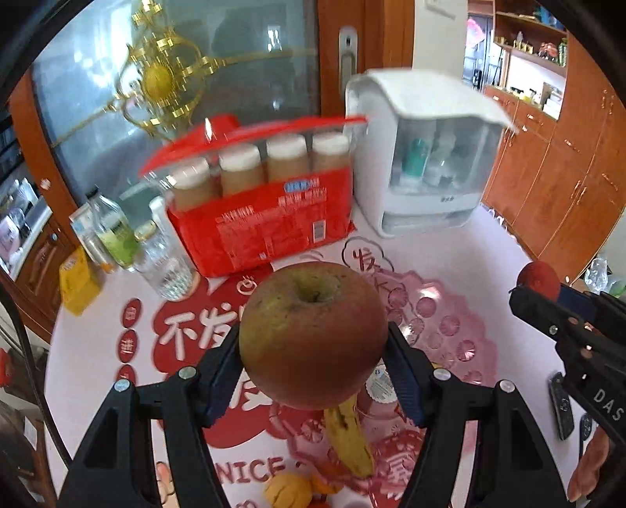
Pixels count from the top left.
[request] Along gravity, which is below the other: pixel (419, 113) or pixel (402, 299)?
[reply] pixel (402, 299)
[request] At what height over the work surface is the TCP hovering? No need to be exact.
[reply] ~19 centimeters
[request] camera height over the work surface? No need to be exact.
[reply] ~32 centimeters
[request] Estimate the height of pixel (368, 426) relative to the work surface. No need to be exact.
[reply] ~0 centimeters
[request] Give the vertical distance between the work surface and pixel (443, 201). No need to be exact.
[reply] ~10 centimeters
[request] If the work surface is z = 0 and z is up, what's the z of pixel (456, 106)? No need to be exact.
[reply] ~27 centimeters
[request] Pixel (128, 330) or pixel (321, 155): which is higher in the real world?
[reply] pixel (321, 155)
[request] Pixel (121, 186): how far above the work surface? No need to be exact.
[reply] ~14 centimeters
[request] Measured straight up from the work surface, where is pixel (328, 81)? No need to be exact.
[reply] ~26 centimeters
